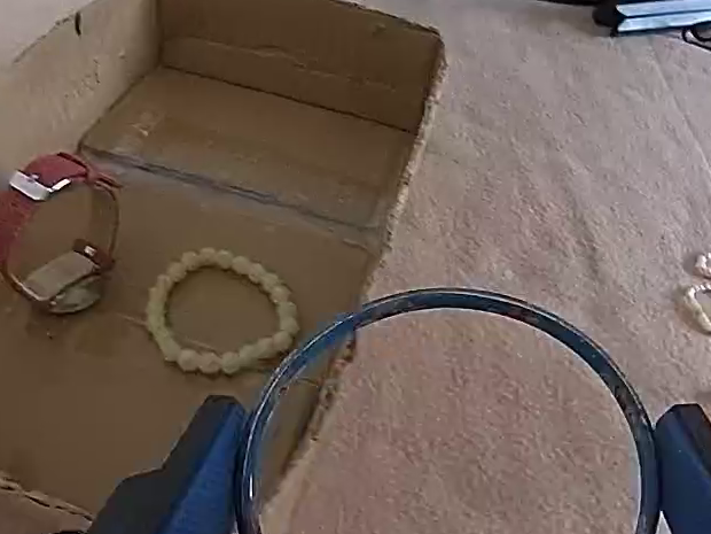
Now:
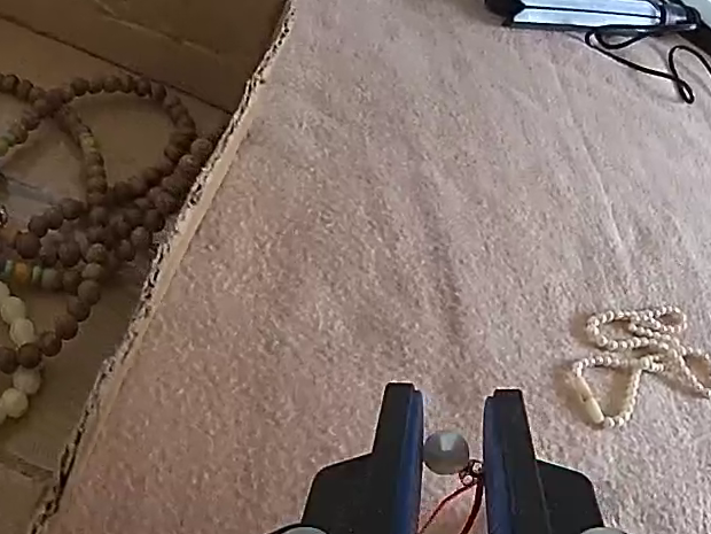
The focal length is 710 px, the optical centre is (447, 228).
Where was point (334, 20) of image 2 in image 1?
[472, 50]
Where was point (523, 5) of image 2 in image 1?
[624, 16]
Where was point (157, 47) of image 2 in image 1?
[345, 88]
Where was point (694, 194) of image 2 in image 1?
out of view
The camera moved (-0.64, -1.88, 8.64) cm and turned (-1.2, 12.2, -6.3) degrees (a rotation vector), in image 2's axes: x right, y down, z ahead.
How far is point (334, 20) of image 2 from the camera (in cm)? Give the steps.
Match in image 1: (472, 50)
Lens distortion: too large to triangulate
Estimated depth ≈ 34.7 cm
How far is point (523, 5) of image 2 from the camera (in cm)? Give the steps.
Match in image 1: (624, 16)
Lens distortion: too large to triangulate
Estimated depth ≈ 41.1 cm
